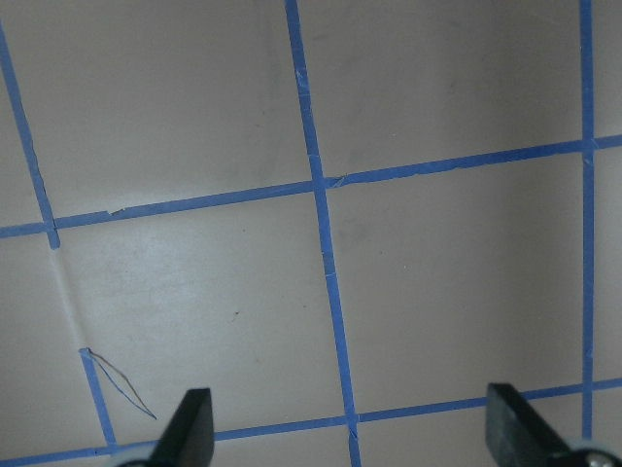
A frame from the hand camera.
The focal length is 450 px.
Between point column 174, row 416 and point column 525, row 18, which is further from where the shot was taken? point column 525, row 18
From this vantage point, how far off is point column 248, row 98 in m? 0.385 metres
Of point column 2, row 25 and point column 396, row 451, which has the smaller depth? point column 2, row 25
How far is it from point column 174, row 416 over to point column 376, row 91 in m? 0.323 metres
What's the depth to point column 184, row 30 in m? 0.373 metres
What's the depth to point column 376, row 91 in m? 0.384 metres
